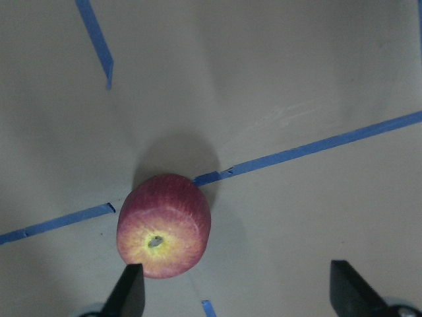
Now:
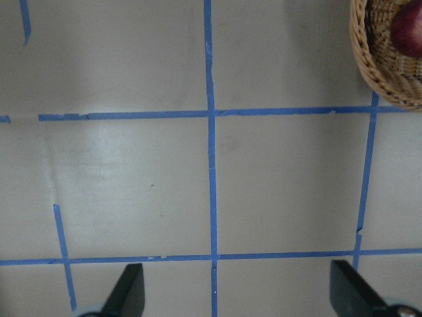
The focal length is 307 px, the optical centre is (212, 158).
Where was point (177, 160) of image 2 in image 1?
[379, 198]
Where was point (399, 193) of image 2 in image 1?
out of view
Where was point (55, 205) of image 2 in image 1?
[204, 301]
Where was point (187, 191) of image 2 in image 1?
[396, 237]
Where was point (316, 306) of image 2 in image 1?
out of view
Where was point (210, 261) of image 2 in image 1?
out of view
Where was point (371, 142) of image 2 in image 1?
out of view
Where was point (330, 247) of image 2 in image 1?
out of view
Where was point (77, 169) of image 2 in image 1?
[227, 248]
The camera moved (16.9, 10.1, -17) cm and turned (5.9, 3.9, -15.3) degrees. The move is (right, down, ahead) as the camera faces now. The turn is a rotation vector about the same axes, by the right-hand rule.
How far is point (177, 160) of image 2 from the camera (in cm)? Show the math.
In image 1: (379, 198)
Lens distortion: small
Without the rotation = (379, 198) rotated by (-5.9, -3.9, 15.3) degrees = (337, 269)
Shift in x = 337 - 177 = 160 px
Pixels from centre = 337 - 212 = 125 px
Depth = (focal length * move right - pixels from centre * move ahead) / shift = (307 * 16.9 - 125 * (-17)) / 160 = (5188.3 - (-2125)) / 160 = 7313.3 / 160 = 45.7 cm
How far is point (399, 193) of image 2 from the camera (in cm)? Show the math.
In image 1: out of view, so can't triangulate
Depth: about 47.9 cm
